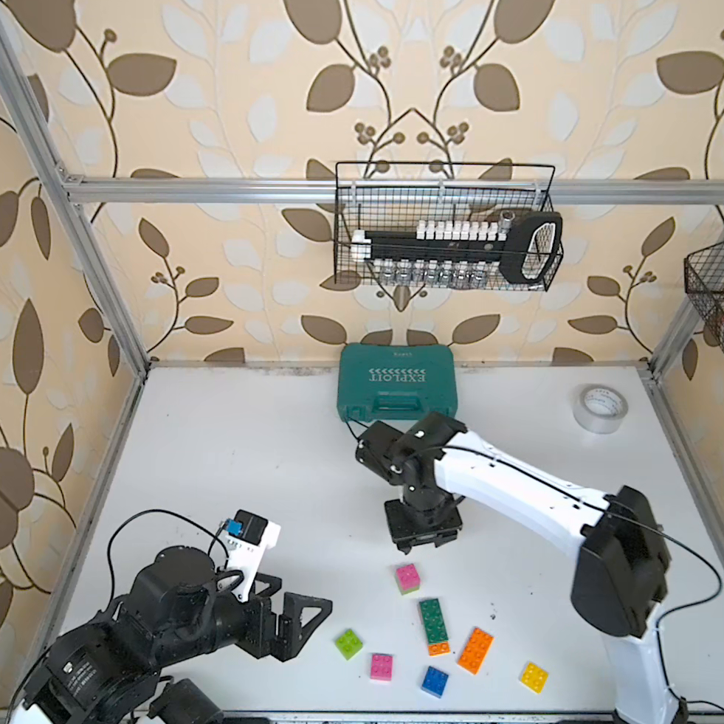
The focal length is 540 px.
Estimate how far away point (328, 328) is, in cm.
118.3
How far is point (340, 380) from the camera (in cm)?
116.3
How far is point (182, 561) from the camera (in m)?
0.51
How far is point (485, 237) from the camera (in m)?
0.84
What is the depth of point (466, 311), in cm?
115.7
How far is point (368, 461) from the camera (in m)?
0.73
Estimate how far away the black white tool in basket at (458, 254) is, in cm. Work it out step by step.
Physical span ≈ 11.2 cm
Opposite edges: (456, 220), (459, 288)
Apparent span = √((459 − 456)² + (288 − 220)²) = 68 px
Depth = focal length × physical span ÷ apparent span = 540 × 11.2 ÷ 68 = 88.9 cm
